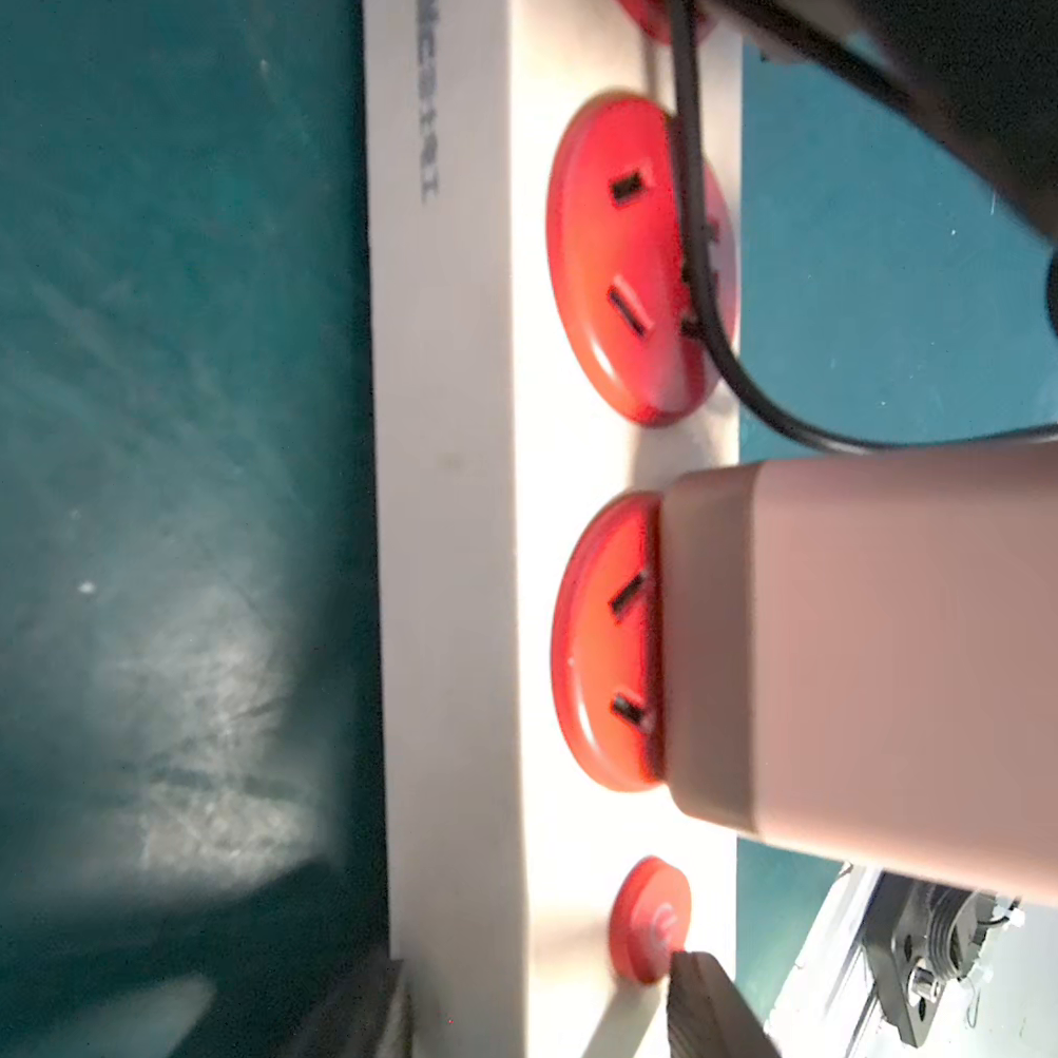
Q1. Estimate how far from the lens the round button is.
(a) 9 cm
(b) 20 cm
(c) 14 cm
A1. (a) 9 cm

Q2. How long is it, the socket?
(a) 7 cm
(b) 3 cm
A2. (b) 3 cm

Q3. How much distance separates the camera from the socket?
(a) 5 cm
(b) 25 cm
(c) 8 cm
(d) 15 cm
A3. (c) 8 cm

